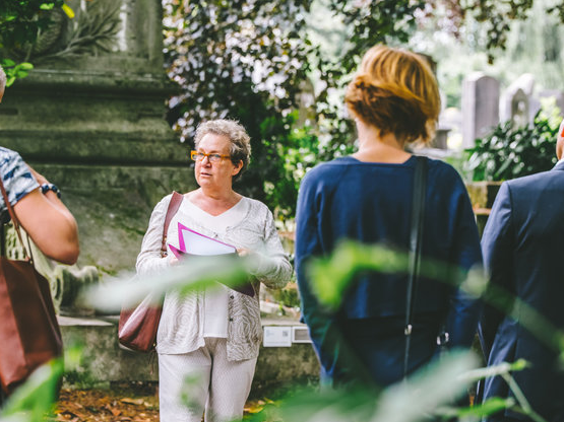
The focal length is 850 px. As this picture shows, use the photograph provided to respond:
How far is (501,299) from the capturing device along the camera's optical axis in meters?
3.03

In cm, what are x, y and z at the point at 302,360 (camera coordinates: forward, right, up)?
(592, 14, -104)

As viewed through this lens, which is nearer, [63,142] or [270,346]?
[270,346]

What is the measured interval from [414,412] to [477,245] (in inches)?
81.0

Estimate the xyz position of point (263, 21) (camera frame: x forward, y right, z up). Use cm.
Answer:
(1018, -22, 227)

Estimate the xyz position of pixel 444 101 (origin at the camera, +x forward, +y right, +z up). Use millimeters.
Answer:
(42819, 8176, 5495)

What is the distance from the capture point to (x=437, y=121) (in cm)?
270

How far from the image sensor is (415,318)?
2558 millimetres

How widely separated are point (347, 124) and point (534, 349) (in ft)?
23.9

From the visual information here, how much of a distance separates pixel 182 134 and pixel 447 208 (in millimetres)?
7285

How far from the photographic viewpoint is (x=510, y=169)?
9.27m

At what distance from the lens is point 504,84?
4084 cm

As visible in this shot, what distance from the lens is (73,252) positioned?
97.8 inches

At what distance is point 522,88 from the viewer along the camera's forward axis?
2395cm

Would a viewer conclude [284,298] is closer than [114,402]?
No

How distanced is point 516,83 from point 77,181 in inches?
784

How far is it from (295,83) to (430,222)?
741 cm

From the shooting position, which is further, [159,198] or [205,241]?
[159,198]

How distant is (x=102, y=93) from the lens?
24.5 ft

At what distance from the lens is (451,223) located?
2.61 metres

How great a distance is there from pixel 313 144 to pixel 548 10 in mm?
3162

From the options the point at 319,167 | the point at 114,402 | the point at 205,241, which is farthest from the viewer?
the point at 114,402

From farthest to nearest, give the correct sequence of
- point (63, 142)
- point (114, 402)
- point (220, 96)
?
point (220, 96), point (63, 142), point (114, 402)
